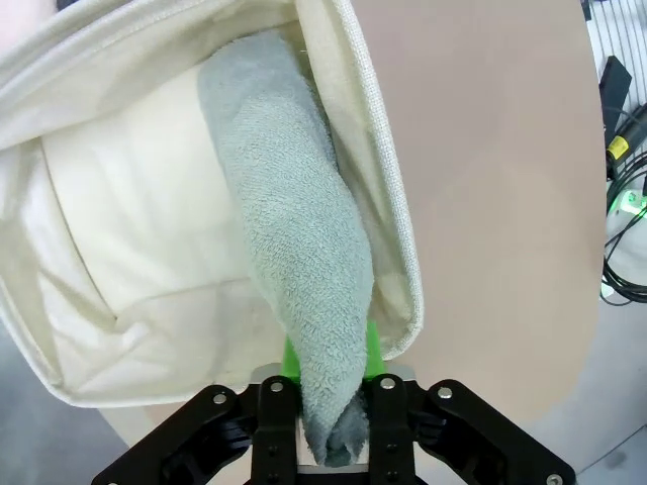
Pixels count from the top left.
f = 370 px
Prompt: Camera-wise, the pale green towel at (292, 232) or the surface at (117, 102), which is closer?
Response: The pale green towel at (292, 232)

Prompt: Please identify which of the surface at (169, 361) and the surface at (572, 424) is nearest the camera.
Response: The surface at (169, 361)

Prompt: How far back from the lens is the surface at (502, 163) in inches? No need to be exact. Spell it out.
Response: Twelve inches

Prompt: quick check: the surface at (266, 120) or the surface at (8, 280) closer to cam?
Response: The surface at (266, 120)

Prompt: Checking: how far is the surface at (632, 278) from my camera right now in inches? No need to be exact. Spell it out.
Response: Eighteen inches

